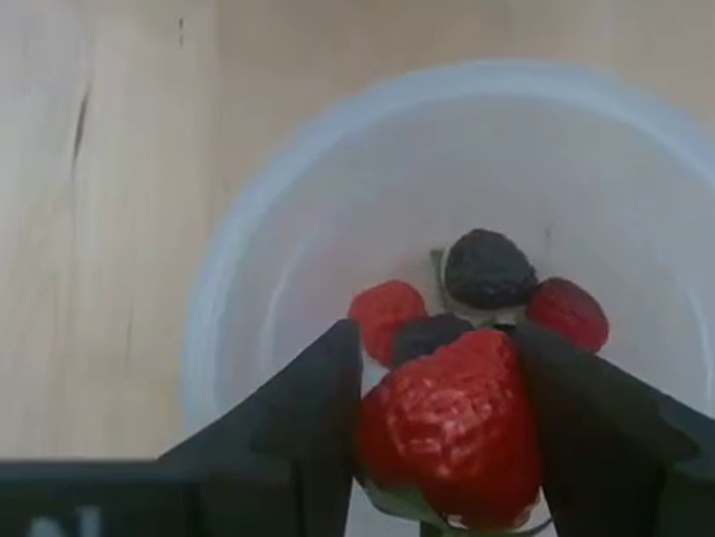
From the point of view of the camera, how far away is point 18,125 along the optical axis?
0.663 ft

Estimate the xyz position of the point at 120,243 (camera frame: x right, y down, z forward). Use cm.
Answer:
(-7.9, -0.8, 18.9)

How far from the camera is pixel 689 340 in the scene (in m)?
0.159

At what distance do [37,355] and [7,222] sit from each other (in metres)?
0.048

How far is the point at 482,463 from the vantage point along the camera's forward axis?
0.270ft

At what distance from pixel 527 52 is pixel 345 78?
0.062m

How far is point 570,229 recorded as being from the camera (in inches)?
6.53

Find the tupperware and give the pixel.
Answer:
(258,234)

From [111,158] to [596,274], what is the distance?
16.5cm

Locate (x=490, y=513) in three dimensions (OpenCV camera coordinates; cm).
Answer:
(2.0, 3.7, 8.3)

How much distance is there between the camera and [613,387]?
0.076 metres

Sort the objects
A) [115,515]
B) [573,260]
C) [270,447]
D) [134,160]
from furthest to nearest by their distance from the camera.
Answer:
[134,160], [573,260], [270,447], [115,515]

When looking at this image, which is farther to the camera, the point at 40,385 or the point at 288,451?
the point at 40,385

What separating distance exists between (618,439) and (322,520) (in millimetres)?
43

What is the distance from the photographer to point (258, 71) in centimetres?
19.4

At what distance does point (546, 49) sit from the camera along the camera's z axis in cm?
18.3

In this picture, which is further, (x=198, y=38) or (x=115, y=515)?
(x=198, y=38)

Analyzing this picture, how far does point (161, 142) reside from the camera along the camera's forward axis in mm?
194
